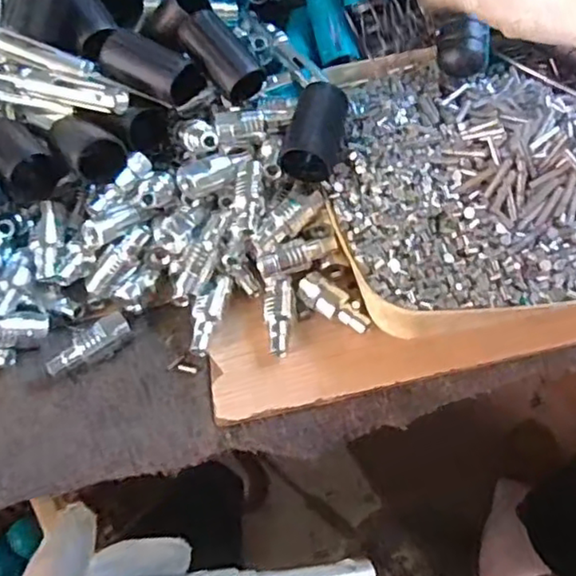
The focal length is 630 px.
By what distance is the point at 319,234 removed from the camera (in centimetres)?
41.8

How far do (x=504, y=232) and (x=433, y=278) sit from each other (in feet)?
0.170

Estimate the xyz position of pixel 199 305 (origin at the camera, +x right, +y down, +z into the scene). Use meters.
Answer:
(-0.054, 0.009, 0.417)

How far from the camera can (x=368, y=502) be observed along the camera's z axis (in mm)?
943

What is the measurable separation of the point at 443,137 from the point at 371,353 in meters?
0.148

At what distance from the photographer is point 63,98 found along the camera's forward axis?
0.437 metres

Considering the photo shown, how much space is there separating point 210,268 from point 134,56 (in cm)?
15.4

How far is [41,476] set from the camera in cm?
41.0

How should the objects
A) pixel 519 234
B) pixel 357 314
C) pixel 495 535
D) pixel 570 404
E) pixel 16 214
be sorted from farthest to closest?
1. pixel 570 404
2. pixel 495 535
3. pixel 16 214
4. pixel 357 314
5. pixel 519 234

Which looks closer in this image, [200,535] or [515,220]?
[515,220]

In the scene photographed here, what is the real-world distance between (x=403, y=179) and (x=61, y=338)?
0.824 feet

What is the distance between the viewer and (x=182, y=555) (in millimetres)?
272

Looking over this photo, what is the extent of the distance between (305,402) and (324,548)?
0.611 meters

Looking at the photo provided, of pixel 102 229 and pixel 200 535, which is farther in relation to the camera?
pixel 200 535

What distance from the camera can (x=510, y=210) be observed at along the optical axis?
36.9cm

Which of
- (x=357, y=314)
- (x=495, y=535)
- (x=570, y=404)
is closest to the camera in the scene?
(x=357, y=314)

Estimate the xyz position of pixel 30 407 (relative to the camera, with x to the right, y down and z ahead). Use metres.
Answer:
(-0.156, 0.071, 0.424)

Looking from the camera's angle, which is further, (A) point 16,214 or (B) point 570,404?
(B) point 570,404

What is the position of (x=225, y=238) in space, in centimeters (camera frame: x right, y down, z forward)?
(-3.9, -3.4, 41.8)

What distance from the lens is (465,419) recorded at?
952mm

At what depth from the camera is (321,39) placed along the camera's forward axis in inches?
18.55

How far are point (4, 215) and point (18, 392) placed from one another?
113mm

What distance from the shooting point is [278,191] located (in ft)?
1.409
